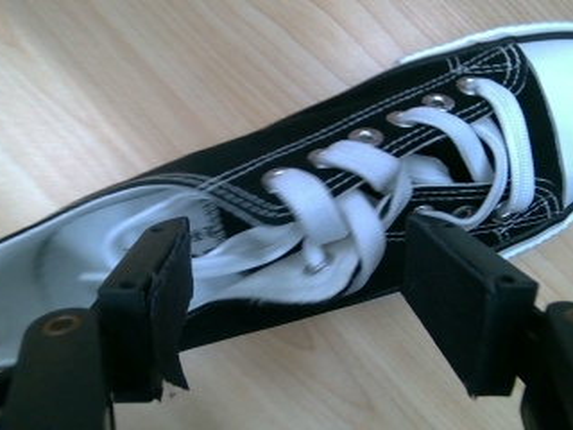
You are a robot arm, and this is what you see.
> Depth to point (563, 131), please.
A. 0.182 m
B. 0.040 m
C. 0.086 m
A
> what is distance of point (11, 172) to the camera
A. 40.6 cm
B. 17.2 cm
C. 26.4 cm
B
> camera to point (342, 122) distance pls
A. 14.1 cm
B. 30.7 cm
A
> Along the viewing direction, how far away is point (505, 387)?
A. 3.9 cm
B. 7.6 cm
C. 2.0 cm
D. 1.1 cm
B
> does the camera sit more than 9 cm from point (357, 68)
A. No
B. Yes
B
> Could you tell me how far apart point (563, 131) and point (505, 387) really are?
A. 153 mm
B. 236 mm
A
